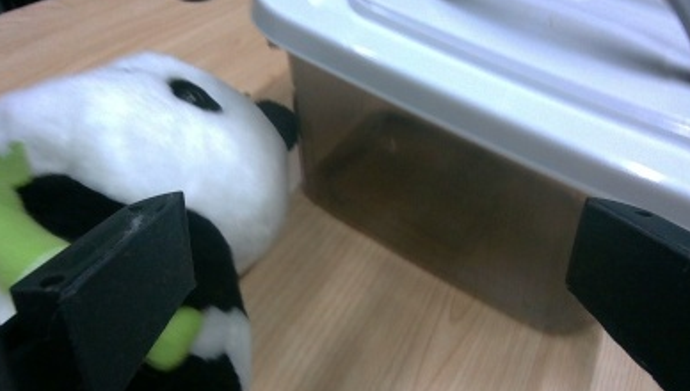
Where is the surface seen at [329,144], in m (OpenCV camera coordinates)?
(-0.008, -0.028, 0.213)

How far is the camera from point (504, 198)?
0.17 meters

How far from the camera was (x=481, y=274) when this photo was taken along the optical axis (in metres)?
0.22

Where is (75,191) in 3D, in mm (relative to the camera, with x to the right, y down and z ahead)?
(-94, -2, 134)

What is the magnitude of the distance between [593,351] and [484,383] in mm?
70

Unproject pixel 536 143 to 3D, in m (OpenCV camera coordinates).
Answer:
(0.067, -0.018, 0.136)

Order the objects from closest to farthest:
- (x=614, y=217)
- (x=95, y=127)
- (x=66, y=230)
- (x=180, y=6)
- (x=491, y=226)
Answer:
(x=614, y=217)
(x=66, y=230)
(x=95, y=127)
(x=491, y=226)
(x=180, y=6)

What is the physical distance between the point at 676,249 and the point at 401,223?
16.4 cm

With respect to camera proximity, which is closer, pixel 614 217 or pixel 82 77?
pixel 614 217

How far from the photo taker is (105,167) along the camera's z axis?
13.8 centimetres

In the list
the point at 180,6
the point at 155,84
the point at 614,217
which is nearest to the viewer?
the point at 614,217

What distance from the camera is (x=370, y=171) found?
210mm

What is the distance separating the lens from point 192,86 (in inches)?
7.00

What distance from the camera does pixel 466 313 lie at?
0.727 ft

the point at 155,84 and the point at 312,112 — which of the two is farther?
the point at 312,112

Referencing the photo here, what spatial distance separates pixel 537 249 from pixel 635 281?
12.0 cm

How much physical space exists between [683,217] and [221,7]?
42.9 cm

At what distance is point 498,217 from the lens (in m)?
0.18

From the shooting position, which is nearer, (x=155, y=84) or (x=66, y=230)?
(x=66, y=230)

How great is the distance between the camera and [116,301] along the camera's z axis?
0.201 ft

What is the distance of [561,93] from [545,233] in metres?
0.06

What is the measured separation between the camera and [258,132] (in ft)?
0.59

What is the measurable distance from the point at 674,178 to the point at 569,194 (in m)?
0.03
